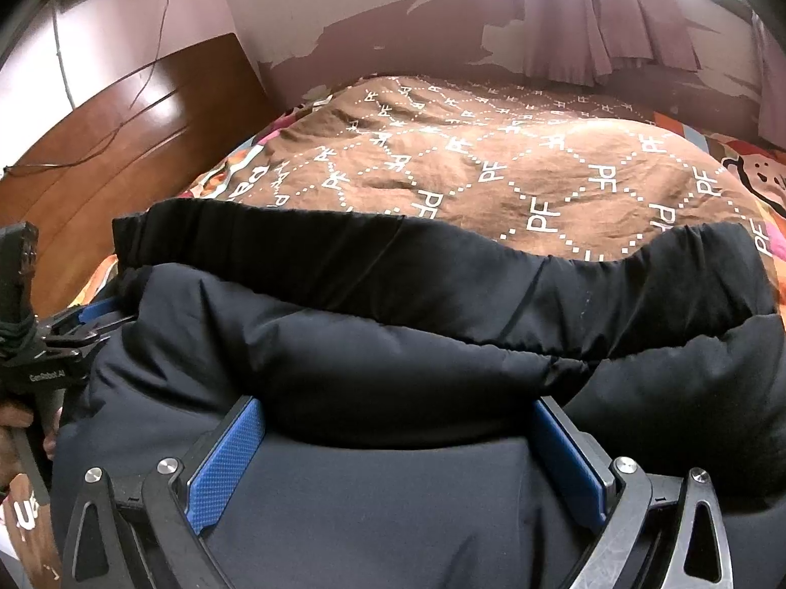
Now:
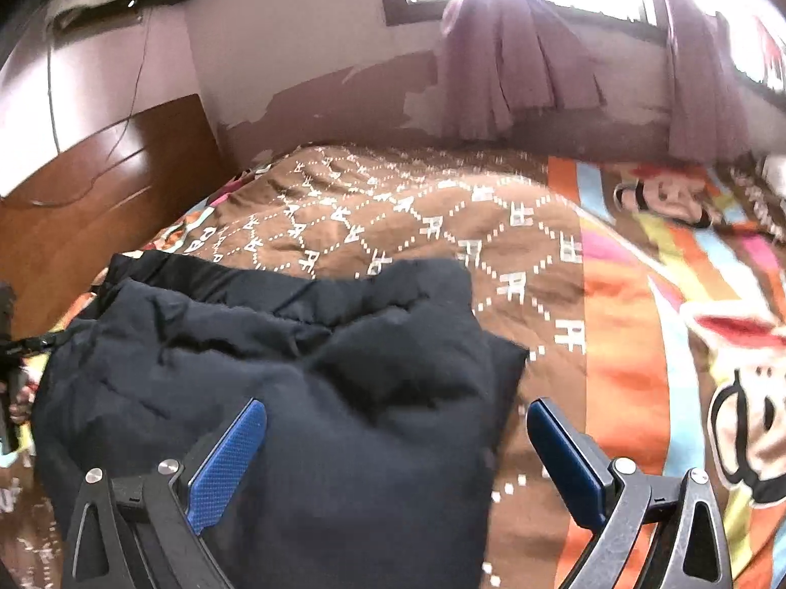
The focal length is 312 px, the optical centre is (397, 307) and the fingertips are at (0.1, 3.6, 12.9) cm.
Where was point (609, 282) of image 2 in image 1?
out of view
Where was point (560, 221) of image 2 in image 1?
[742, 200]
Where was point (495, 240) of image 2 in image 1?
[689, 210]
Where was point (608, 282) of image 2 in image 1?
out of view
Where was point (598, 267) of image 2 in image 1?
[783, 268]
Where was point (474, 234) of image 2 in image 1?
[662, 196]
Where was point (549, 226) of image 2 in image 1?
[736, 205]
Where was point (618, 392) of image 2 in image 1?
out of view
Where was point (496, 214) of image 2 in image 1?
[678, 175]
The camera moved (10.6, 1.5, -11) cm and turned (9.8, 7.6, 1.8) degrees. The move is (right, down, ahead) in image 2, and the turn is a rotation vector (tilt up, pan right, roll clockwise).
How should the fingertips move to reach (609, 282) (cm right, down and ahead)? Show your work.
Same point in image 1: out of view, so can't triangulate
Depth by eye ~ 23.0 cm
Right of the camera ~ 18.8 cm
Down from the camera ~ -2.2 cm
Offset = (right, down, depth) - fingertips = (18.8, -2.2, 23.0) - (0.1, 3.6, 12.9) = (18.7, -5.8, 10.1) cm
Would the fingertips close on that exact spot? no
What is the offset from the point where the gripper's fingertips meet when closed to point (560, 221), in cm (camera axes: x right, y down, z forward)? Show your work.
Same point in image 1: (742, 200)
Lens distortion: too large to triangulate
Depth by eye ~ 28.6 cm
Right of the camera ~ 17.0 cm
Down from the camera ~ -9.0 cm
Offset = (right, down, depth) - fingertips = (17.0, -9.0, 28.6) - (0.1, 3.6, 12.9) = (16.9, -12.6, 15.7) cm
Would the fingertips close on that exact spot? no
